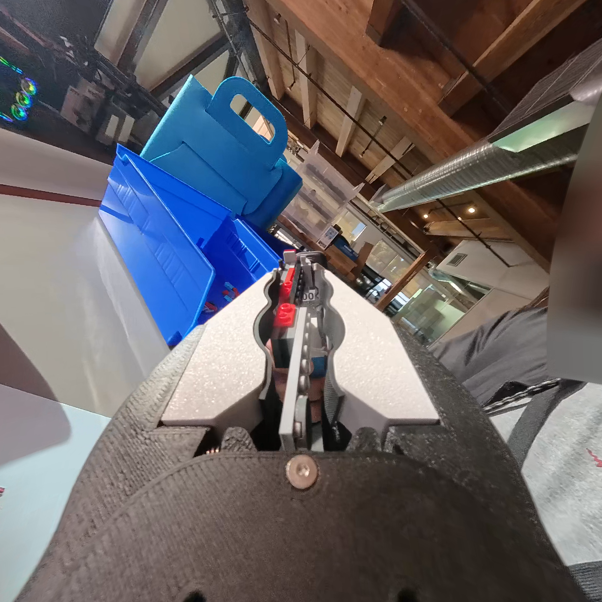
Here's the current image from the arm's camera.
What's the distance to pixel (355, 193) from the camera position? Answer in a sentence. -> The distance from the camera to pixel (355, 193) is 5.8 ft.
Which of pixel (237, 13) and pixel (132, 459) is at the greater distance from the camera? Answer in a sentence. -> When pixel (237, 13) and pixel (132, 459) are compared by camera distance, the farther is pixel (237, 13).
whether pixel (239, 222) is farther from the viewer than pixel (149, 60) -> No.
